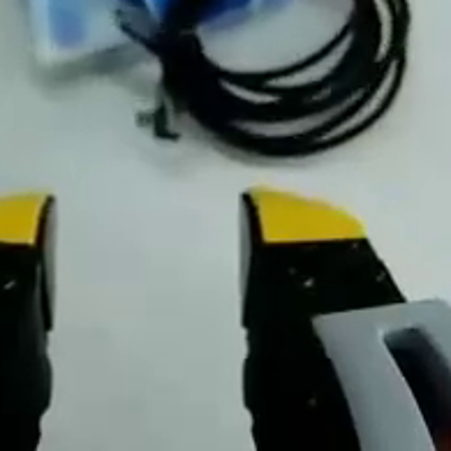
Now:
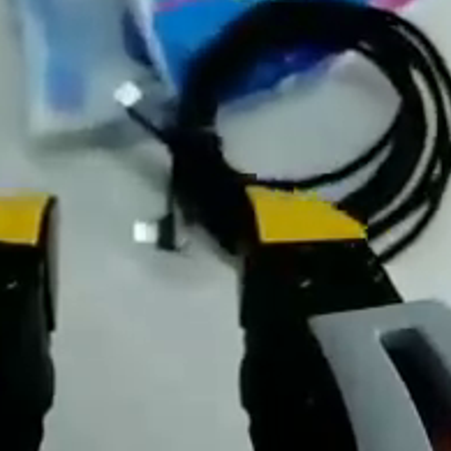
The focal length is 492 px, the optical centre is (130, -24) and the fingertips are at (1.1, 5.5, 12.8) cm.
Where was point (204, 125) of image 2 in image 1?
[186, 30]
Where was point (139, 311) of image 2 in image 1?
[142, 199]
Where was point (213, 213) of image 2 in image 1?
[200, 107]
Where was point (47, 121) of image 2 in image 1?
[52, 53]
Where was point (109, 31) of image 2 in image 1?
out of view
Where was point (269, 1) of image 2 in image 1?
out of view
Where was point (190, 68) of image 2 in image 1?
out of view
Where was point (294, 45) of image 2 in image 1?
out of view
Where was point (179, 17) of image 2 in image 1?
out of view
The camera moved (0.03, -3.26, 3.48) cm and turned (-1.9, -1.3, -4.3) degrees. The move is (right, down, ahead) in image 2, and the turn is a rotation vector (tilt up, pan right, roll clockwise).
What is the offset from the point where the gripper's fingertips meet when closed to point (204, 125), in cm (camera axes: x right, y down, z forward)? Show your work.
Same point in image 1: (186, 30)
Lens distortion: small
With the camera's turn undone = (186, 30) rotated by (1.9, 1.3, 4.3) degrees = (194, 18)
Parallax in y = 18 - 125 = -107 px
Pixels from centre = 18 - (-24) = 42 px
Depth = (focal length * move down - pixels from centre * move ahead) / parallax = (492 * (-3.26) - 42 * 3.48) / (-107) = (-1603.92 - 146.16) / (-107) = -1750.08 / (-107) = 16.4 cm
Right of the camera: about 2.6 cm
Down from the camera: about 5.2 cm
Offset = (right, down, depth) - fingertips = (2.6, 5.2, 16.4) - (1.1, 5.5, 12.8) = (1.5, -0.3, 3.6) cm
Is that point where the fingertips would close? no
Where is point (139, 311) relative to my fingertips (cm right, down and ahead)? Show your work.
Same point in image 1: (142, 199)
Lens distortion: too large to triangulate
Depth by eye: about 13.4 cm
Right of the camera: about 0.3 cm
Down from the camera: about 11.0 cm
Offset = (right, down, depth) - fingertips = (0.3, 11.0, 13.4) - (1.1, 5.5, 12.8) = (-0.8, 5.5, 0.6) cm
Is that point where the fingertips would close? no
